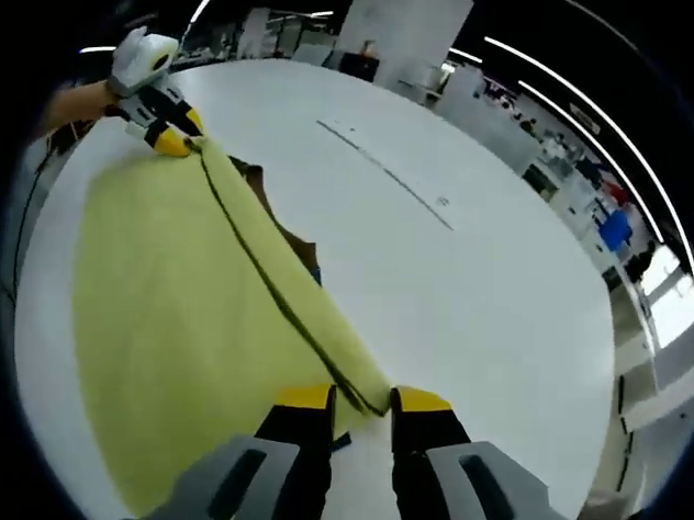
Operator: Camera-wise, the spot at pixel [332, 278] or the spot at pixel [220, 388], which is closer?
Robot: Closer: the spot at pixel [220, 388]
Operator: Camera-wise, the spot at pixel [530, 388] or the spot at pixel [424, 95], which is closer?
Robot: Closer: the spot at pixel [530, 388]
Operator: Camera-wise, the spot at pixel [443, 343] or the spot at pixel [398, 122], which is closer?
Robot: Closer: the spot at pixel [443, 343]
Operator: the spot at pixel [314, 169] further than 0.1 m from cam
True or false?
Robot: true
Operator: How far does the spot at pixel [332, 278] sit from the spot at pixel [530, 388]? No need to be exact.
Robot: Around 0.21 m.
Operator: how far between the spot at pixel [220, 388] and the spot at pixel [443, 343]
No need to be exact.
Robot: The distance is about 0.15 m.
